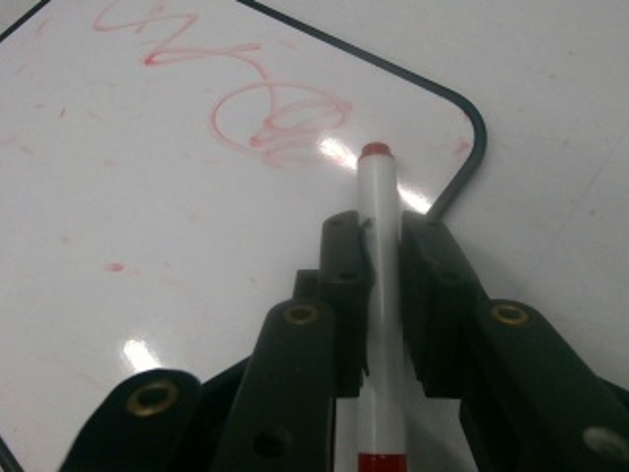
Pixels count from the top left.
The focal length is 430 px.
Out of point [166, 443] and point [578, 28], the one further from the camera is point [578, 28].
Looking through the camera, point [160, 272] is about 5.2 inches away.
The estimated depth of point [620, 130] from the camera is 4.6 inches.
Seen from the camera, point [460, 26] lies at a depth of 5.7 inches.
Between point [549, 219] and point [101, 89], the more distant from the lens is point [101, 89].
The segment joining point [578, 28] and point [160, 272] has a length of 6.1 inches.
